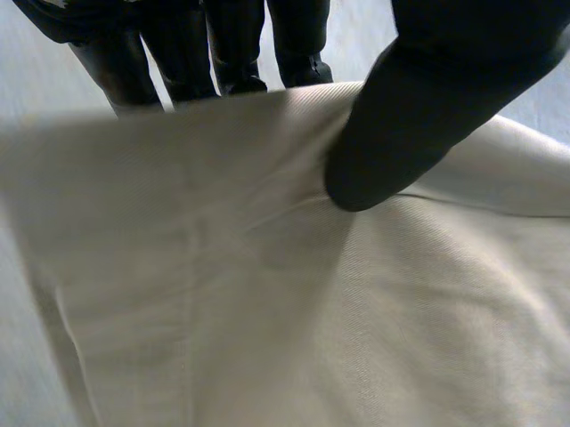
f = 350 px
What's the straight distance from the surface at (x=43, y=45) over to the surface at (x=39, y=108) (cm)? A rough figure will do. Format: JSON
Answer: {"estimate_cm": 11}
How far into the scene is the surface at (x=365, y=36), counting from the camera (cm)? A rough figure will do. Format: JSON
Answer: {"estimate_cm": 94}
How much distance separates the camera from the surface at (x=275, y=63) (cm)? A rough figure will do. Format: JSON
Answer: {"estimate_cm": 82}
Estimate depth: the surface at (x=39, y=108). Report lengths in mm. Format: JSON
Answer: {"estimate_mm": 605}
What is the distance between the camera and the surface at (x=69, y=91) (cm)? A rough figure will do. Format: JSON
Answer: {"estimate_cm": 63}
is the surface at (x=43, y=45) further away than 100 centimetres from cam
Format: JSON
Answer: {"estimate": false}
